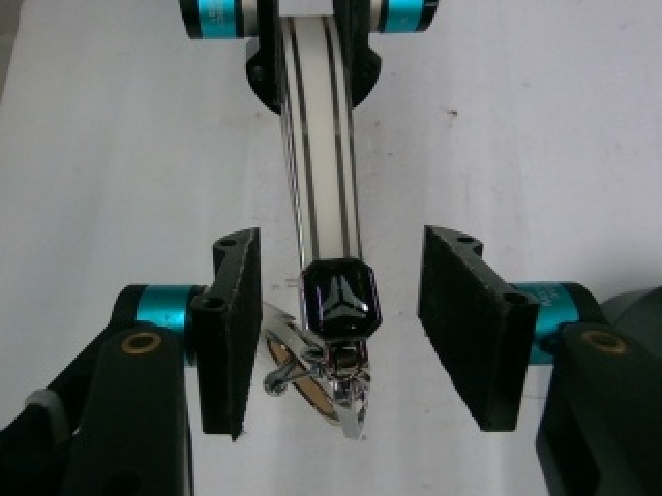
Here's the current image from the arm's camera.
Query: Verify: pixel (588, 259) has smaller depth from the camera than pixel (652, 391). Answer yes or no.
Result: No.
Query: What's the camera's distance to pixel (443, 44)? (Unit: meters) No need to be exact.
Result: 0.30 meters.
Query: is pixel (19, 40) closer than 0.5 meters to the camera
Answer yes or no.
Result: Yes.
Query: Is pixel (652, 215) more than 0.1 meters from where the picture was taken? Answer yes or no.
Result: Yes.
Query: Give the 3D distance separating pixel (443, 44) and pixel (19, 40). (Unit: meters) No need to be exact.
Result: 0.26 meters.
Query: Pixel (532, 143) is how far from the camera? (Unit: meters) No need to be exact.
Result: 0.29 meters.
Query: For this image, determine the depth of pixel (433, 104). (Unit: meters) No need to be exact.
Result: 0.28 meters.
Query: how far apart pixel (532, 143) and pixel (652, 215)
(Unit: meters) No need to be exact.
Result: 0.09 meters.
